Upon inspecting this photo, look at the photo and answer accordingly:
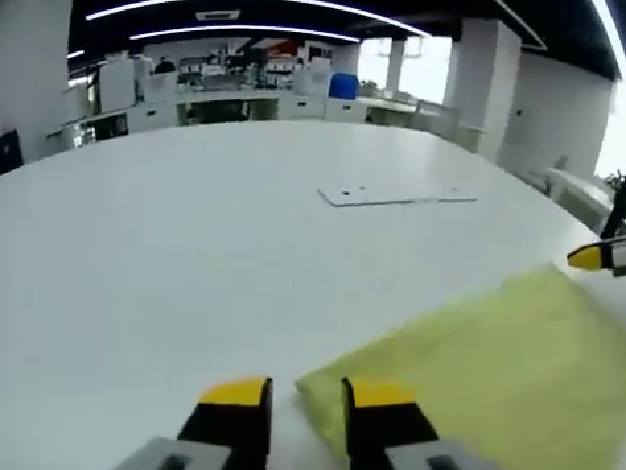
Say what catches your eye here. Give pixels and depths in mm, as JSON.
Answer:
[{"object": "thin flat white strip", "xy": [398, 196], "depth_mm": 388}]

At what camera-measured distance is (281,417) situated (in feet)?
0.399

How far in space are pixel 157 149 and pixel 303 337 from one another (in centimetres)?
54.9

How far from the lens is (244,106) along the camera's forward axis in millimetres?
2869

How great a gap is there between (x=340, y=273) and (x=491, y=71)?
4.510m

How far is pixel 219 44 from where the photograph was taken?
200.90 inches

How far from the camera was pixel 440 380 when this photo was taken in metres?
0.139

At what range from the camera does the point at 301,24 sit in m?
5.380

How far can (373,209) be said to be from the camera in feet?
1.137

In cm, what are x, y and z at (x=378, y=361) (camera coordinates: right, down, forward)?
(4.0, 7.4, 15.1)

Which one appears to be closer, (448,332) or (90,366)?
(90,366)

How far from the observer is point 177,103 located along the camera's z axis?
1748 mm

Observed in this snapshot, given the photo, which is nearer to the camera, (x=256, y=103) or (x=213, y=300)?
(x=213, y=300)

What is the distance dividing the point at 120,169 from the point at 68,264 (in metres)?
0.295

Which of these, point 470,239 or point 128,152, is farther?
point 128,152

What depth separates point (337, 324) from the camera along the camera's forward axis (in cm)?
18.3

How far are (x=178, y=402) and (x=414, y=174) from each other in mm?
499

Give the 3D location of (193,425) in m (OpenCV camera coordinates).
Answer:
(-0.038, 0.059, 0.067)
